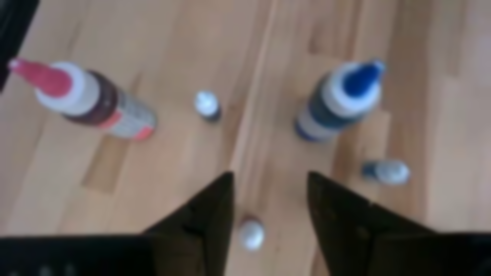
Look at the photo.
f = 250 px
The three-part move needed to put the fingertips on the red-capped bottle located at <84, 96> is 102 mm to the left, 29 mm up and 40 mm forward.
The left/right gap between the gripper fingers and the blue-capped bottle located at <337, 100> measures 36 mm to the right.
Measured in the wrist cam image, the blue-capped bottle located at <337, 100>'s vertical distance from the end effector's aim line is 28 mm up.
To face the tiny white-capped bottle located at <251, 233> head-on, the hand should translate 10 mm to the left and 72 mm down.
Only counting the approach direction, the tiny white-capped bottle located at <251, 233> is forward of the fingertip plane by 48 mm.
